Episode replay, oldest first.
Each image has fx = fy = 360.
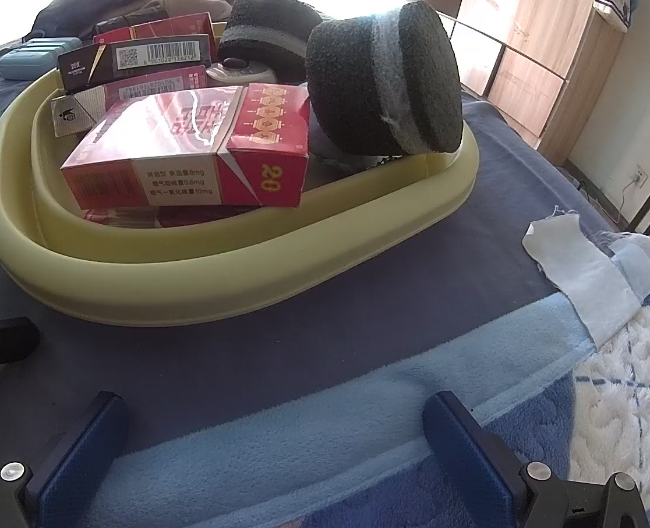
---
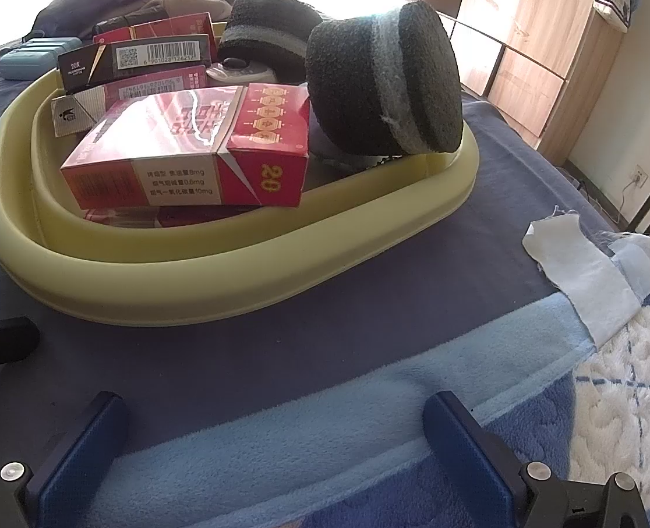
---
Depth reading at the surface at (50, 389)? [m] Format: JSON {"result_m": 0.097}
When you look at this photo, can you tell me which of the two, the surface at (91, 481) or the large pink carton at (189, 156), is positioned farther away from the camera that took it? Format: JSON {"result": "large pink carton at (189, 156)"}
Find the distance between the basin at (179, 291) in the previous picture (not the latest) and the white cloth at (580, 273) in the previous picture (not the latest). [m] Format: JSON {"result_m": 0.202}
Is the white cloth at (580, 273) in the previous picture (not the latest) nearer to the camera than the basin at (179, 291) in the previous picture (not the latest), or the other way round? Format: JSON {"result": "basin"}
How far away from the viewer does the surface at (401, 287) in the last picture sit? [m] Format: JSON {"result_m": 0.154}
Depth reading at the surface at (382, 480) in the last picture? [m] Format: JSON {"result_m": 0.098}
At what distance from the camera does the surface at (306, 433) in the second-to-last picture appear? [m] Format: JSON {"result_m": 0.104}
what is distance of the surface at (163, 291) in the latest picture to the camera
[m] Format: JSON {"result_m": 0.081}
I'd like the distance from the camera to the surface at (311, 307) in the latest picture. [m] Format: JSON {"result_m": 0.141}
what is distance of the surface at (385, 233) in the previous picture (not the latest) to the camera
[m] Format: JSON {"result_m": 0.119}
